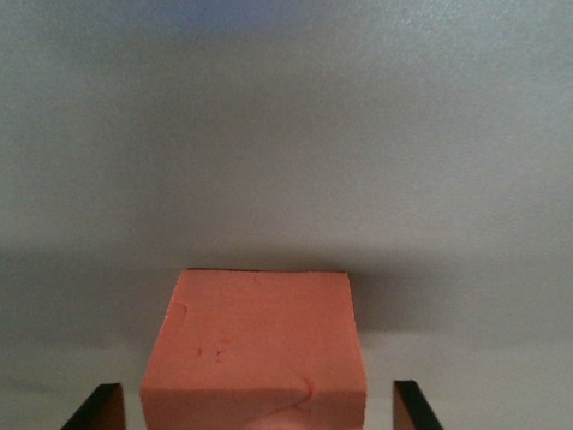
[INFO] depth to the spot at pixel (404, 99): 14.7 cm.
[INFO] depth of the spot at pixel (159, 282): 18.2 cm.
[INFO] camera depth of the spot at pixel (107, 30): 14.1 cm.
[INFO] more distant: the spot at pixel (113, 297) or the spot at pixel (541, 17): The spot at pixel (113, 297).
